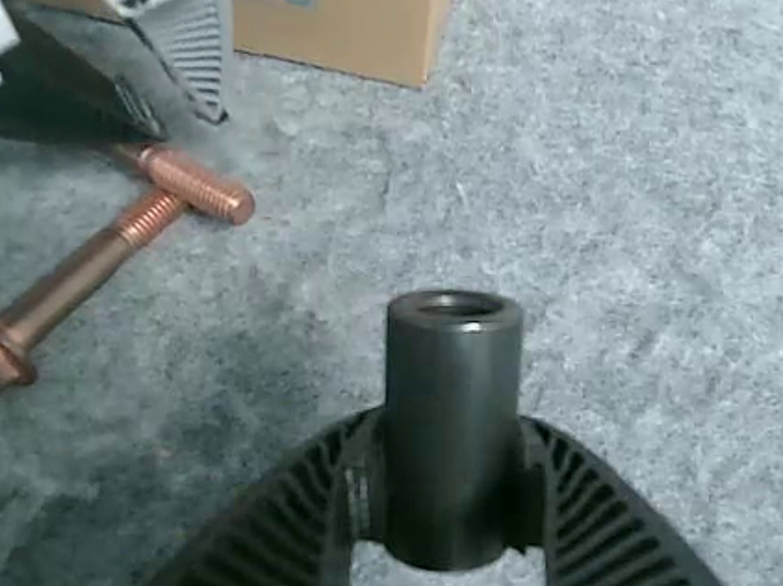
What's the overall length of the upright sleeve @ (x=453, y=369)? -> ~3.9 cm
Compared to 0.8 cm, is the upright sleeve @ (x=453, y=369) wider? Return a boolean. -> True
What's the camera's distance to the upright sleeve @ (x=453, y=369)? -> ~11.0 cm
